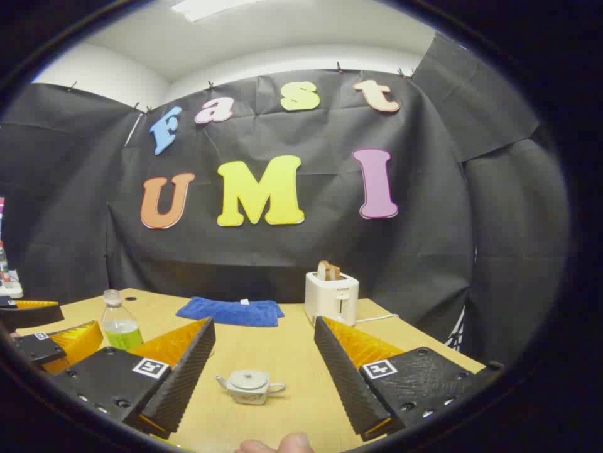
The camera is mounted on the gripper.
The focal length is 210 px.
> How far from the camera would you say the small pale teapot at (249, 385) is? Don't use digits.
nineteen centimetres
> How far back from the lens is point (345, 251)? Don't use digits.
seventy-seven centimetres
> What is the distance between the camera and point (256, 309)? Don't use digits.
sixty-seven centimetres
> So how far away from us is point (110, 285) in this picture? Don't use digits.
seventy-nine centimetres
> How far off is point (223, 191) from whoever took this picture? Don't use digits.
eighty-four centimetres
> Estimate depth: point (401, 316). Don't use digits.
seventy-three centimetres
> Estimate the camera's range to point (328, 163). Don't use digits.
eighty centimetres
